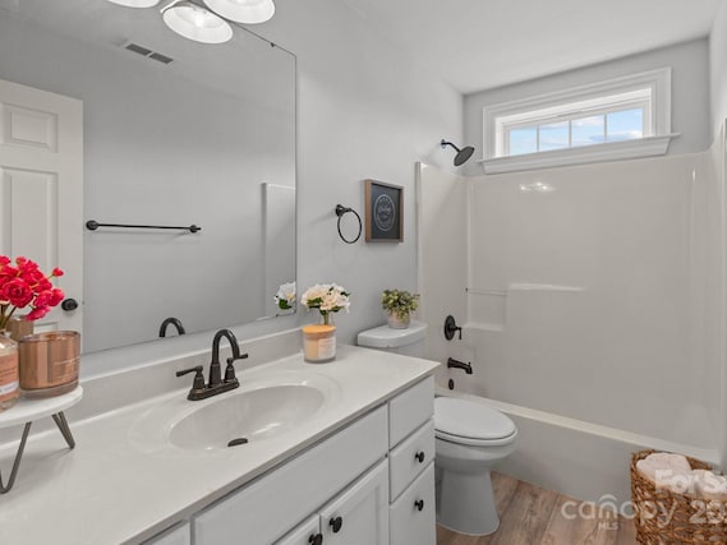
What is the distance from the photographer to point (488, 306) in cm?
275

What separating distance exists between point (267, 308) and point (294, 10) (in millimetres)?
1204

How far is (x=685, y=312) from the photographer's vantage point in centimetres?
211

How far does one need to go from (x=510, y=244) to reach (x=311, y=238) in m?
1.57

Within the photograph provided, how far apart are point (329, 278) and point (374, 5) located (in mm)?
1313

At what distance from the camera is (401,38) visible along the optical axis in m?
2.12

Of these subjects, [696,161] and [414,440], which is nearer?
[414,440]

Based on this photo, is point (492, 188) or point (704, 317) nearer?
point (704, 317)

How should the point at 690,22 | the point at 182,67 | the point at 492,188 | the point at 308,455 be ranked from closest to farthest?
1. the point at 308,455
2. the point at 182,67
3. the point at 690,22
4. the point at 492,188

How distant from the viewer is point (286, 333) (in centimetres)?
155

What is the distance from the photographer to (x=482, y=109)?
2.85 meters

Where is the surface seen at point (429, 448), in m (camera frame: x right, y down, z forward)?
(0.25, 0.65, 1.44)

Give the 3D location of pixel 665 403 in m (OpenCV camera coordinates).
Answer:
(1.70, 0.74, 2.14)

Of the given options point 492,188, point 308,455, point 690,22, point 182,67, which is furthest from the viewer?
point 492,188

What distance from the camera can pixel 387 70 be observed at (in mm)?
2120

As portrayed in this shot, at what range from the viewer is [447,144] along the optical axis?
263 centimetres

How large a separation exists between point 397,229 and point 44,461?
66.7 inches

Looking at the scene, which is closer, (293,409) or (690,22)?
(293,409)

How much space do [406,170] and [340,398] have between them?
152 cm

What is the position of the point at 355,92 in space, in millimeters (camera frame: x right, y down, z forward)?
(-34, -868, 1895)

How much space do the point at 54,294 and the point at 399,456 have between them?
1.02 m

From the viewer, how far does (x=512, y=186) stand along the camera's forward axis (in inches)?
104

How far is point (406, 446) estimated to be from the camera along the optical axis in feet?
4.26
